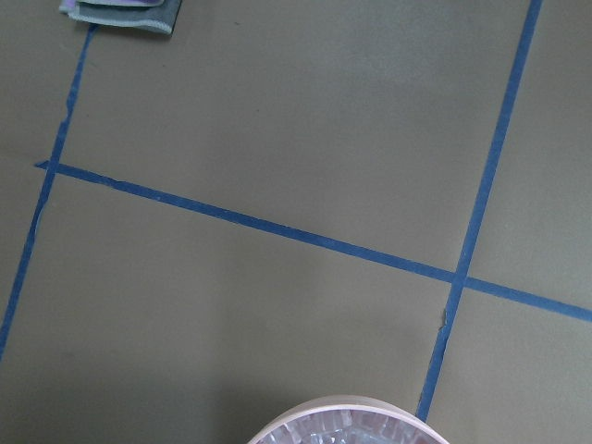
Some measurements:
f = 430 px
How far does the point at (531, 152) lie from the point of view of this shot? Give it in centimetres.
From the viewpoint of this photo, the point at (531, 152) is 38.2 cm away.
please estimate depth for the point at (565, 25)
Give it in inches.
The point at (565, 25) appears at a camera distance of 15.1 in.
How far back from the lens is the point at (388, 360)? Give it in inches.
The point at (388, 360) lies at roughly 15.2 in from the camera.
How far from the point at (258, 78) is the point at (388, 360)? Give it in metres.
Measured point to point, the point at (388, 360) and the point at (258, 78) are 0.288 m apart.
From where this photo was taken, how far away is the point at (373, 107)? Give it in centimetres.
Seen from the camera, the point at (373, 107) lies at a depth of 39.6 cm.
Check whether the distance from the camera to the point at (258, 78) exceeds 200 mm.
Yep
